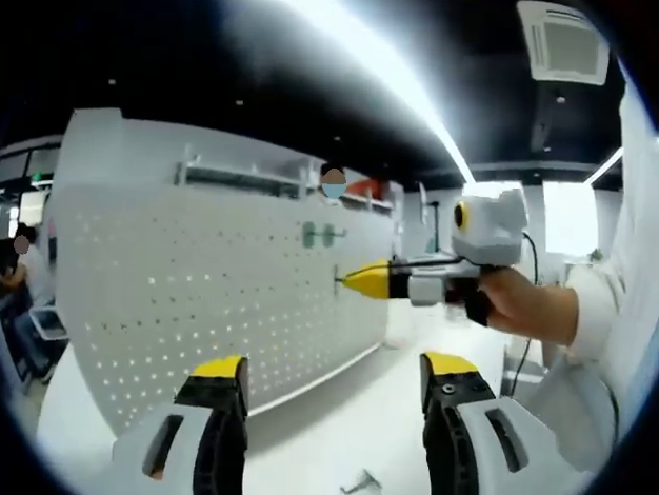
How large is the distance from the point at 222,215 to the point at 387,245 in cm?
45.1

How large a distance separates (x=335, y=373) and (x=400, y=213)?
468.0cm

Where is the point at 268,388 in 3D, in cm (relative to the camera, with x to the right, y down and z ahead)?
(-10.6, 24.5, 32.5)

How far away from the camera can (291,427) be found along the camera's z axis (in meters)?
0.276

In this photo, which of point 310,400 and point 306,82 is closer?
point 310,400

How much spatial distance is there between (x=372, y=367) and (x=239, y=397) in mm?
493

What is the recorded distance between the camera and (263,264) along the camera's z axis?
1.066ft

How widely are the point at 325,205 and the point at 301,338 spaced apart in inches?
9.88

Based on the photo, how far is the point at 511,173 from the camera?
3.718 meters

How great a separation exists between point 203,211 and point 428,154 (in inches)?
179.70

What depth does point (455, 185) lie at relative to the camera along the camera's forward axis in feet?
15.136

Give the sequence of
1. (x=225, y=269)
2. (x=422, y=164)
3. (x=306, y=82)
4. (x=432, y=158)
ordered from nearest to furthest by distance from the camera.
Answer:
(x=225, y=269) → (x=306, y=82) → (x=432, y=158) → (x=422, y=164)

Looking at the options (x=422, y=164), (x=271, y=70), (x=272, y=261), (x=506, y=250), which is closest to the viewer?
(x=506, y=250)

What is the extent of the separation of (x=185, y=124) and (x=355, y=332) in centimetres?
307.1

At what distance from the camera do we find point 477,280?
164 millimetres

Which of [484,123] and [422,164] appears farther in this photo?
[422,164]

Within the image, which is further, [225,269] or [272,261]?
[272,261]

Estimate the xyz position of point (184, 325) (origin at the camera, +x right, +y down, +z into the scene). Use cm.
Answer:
(-18.7, 10.0, 23.2)

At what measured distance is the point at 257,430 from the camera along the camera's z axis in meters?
0.257

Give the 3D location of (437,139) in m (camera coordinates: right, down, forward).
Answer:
(1.891, -1.910, 3.281)

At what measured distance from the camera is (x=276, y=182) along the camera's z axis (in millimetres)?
2672

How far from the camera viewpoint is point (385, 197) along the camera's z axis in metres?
4.693

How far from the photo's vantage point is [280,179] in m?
2.581
